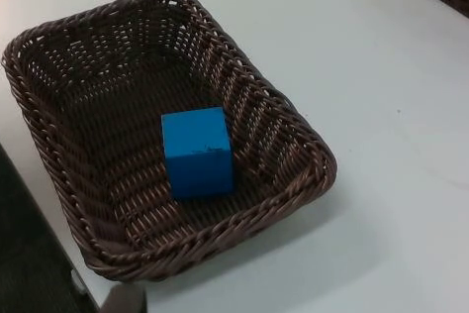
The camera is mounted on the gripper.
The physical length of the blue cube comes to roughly 7cm.
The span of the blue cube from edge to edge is 5cm.
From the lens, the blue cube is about 45cm away.
